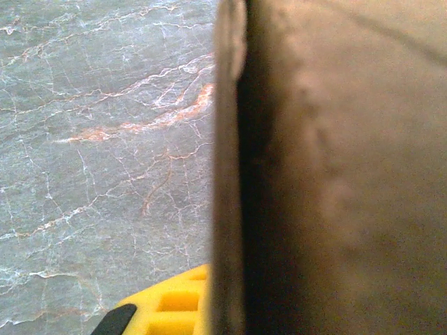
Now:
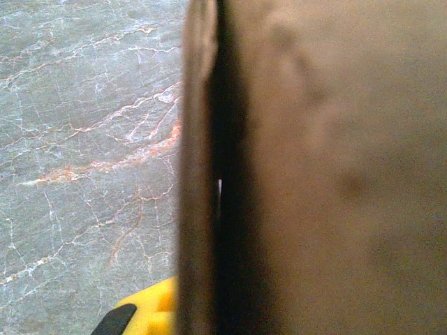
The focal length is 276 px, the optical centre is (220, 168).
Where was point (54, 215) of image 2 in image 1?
[87, 170]
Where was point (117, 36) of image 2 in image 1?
[142, 12]
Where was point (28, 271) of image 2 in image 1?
[66, 218]
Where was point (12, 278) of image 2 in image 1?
[50, 224]
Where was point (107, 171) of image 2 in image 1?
[136, 132]
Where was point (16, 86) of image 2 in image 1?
[46, 54]
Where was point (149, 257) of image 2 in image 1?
[179, 209]
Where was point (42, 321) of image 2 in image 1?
[80, 262]
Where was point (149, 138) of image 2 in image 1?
[176, 104]
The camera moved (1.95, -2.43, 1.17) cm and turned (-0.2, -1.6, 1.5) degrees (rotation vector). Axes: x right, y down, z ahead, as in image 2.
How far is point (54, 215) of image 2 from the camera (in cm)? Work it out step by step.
Match in image 1: (87, 170)
Lens distortion: small
With the camera's turn undone = (87, 170) rotated by (0.2, 1.6, -1.5) degrees = (96, 172)
Disparity in y = 172 - 215 = -43 px
Pixels from centre = 172 - 168 = 4 px
Depth = (focal length · move down - pixels from centre · move ahead) / disparity = (276 · (-2.43) - 4 · 1.17) / (-43) = (-670.68 - 4.68) / (-43) = -675.36 / (-43) = 15.7 cm
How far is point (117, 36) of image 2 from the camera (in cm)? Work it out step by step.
Match in image 1: (142, 12)
Lens distortion: small
With the camera's turn undone = (142, 12) rotated by (0.2, 1.6, -1.5) degrees = (146, 14)
Disparity in x = 146 - 117 = 29 px
Pixels from centre = 146 - 220 = -74 px
Depth = (focal length · move right - pixels from centre · move ahead) / disparity = (276 · 1.95 - (-74) · 1.17) / 29 = (538.2 - (-86.58)) / 29 = 624.78 / 29 = 21.5 cm
